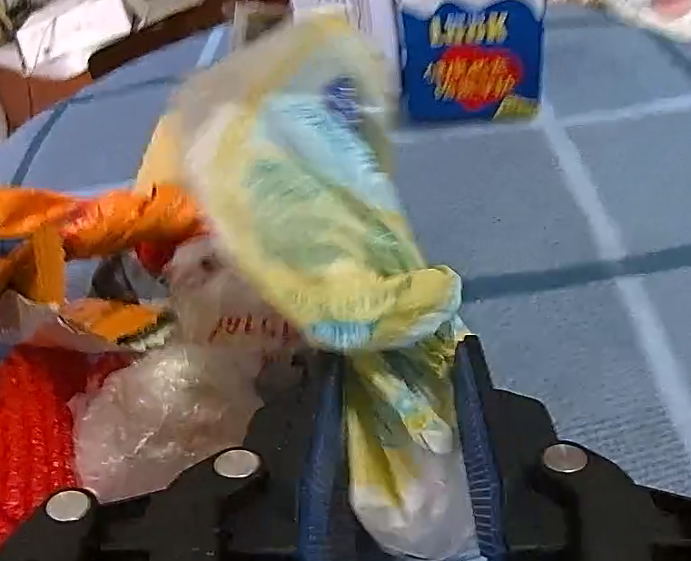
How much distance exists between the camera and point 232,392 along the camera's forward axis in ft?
0.42

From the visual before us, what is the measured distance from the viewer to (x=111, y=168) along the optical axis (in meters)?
0.30

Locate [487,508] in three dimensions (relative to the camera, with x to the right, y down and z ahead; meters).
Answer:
(0.021, 0.035, 0.078)

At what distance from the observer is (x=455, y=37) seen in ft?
0.83

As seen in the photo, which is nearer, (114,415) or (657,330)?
(114,415)

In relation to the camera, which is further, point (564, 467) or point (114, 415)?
point (114, 415)

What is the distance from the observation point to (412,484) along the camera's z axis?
0.12 meters

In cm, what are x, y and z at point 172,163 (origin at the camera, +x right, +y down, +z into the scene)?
(-8.2, -5.3, 25.2)

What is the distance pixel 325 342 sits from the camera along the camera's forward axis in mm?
110

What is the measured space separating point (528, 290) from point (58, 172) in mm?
270

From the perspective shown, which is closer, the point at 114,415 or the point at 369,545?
the point at 114,415

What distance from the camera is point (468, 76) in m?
0.27

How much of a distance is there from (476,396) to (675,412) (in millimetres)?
107

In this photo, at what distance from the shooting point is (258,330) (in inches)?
5.42

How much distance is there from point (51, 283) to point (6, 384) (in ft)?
0.10

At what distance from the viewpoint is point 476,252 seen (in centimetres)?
22.3

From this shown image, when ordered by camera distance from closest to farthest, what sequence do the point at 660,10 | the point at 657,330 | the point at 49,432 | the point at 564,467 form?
the point at 564,467 → the point at 49,432 → the point at 657,330 → the point at 660,10

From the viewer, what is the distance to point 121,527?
0.239 ft

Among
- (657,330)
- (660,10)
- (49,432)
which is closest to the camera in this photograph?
(49,432)

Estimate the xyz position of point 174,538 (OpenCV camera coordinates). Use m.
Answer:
(-0.023, 0.035, 0.067)

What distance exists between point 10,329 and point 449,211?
0.591ft

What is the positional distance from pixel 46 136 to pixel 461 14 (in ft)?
0.90

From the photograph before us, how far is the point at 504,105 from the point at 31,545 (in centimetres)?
28.0
